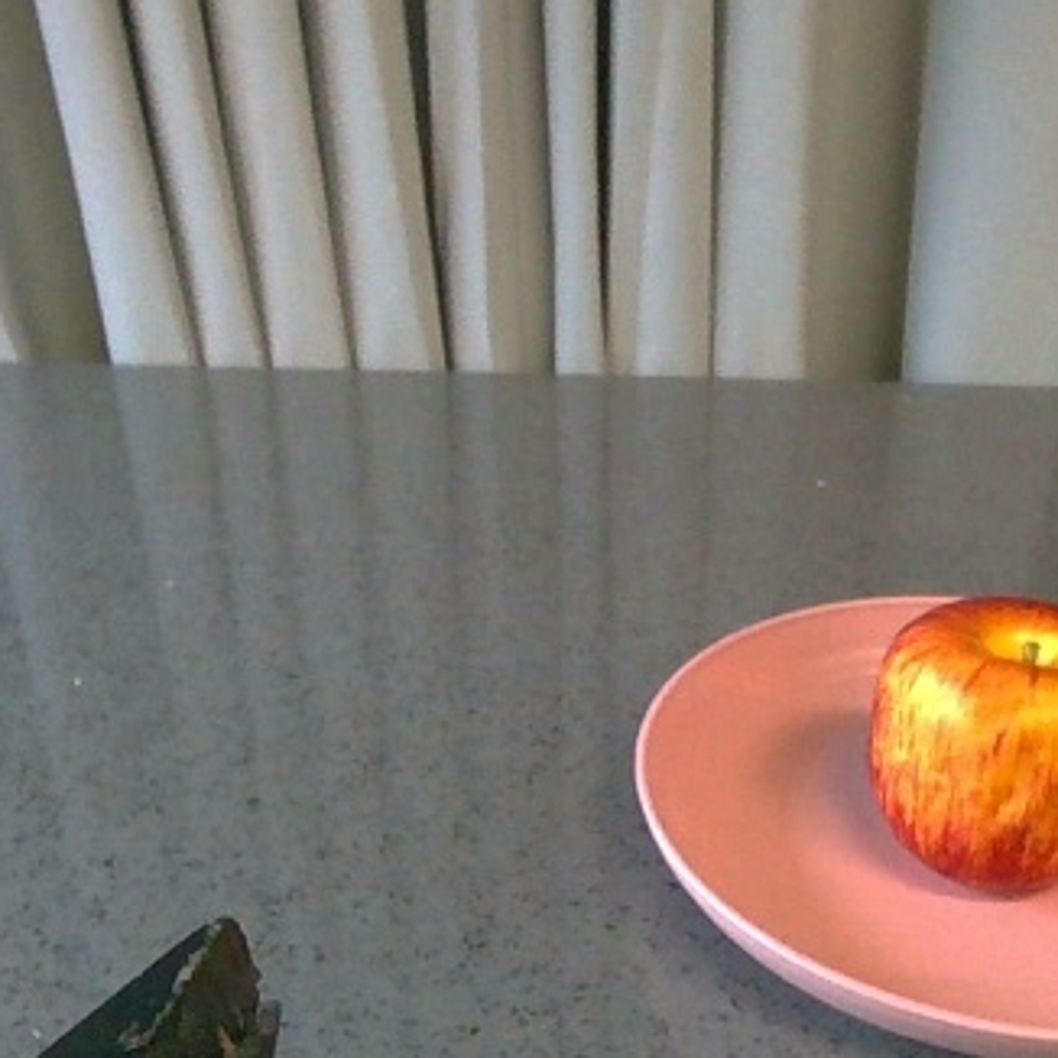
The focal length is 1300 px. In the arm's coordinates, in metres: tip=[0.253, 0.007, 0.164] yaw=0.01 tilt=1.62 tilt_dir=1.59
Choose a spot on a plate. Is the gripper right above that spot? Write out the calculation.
Plate: at (761, 809)
Where the gripper would land: below the picture
Error right in the picture ≈ 0.023 m
Error up in the picture ≈ 0.221 m
Picture right, in the arm's axes = (cos(yaw), sin(yaw)) = (cos(0.01), sin(0.01)) = (1.000, 0.010)
Picture up, in the arm's axes = (-sin(yaw), cos(yaw)) = (-0.010, 1.000)
Move = error right * picture right + error up * picture up = 0.023 * (1.000, 0.010) + 0.221 * (-0.010, 1.000) = (0.021, 0.221) m
New position = tip + move = (0.253, 0.007) + (0.021, 0.221) = (0.274, 0.228) m
Distance to move = sqrt(0.021^2 + 0.221^2) = 0.222 m
Lined up (within 0.02 m)? 0.222 >= 0.02, so no
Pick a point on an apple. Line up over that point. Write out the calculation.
Apple: at (1017, 748)
Where the gripper would land: below the picture
Error right in the picture ≈ 0.076 m
Error up in the picture ≈ 0.176 m
Picture right, in the arm's axes = (cos(yaw), sin(yaw)) = (cos(0.01), sin(0.01)) = (1.000, 0.010)
Picture up, in the arm's axes = (-sin(yaw), cos(yaw)) = (-0.010, 1.000)
Move = error right * picture right + error up * picture up = 0.076 * (1.000, 0.010) + 0.176 * (-0.010, 1.000) = (0.074, 0.177) m
New position = tip + move = (0.253, 0.007) + (0.074, 0.177) = (0.327, 0.184) m
Distance to move = sqrt(0.074^2 + 0.177^2) = 0.192 m
Already lined up (within 0.02 m)? 0.192 >= 0.02, so no
